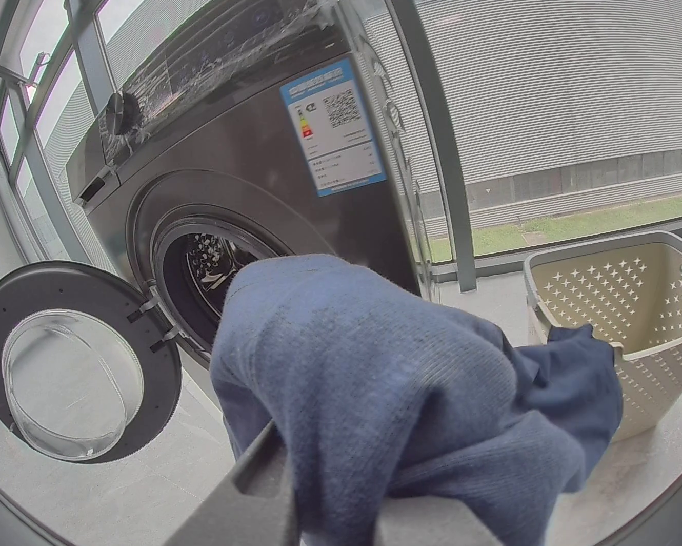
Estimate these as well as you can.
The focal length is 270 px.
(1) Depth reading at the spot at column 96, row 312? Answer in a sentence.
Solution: Its depth is about 36.9 centimetres.
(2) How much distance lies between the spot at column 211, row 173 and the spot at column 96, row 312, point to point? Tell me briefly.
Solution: ~36.7 centimetres
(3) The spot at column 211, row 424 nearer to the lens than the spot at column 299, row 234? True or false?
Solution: false
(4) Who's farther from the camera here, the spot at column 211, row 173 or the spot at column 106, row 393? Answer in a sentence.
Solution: The farther one is the spot at column 106, row 393.
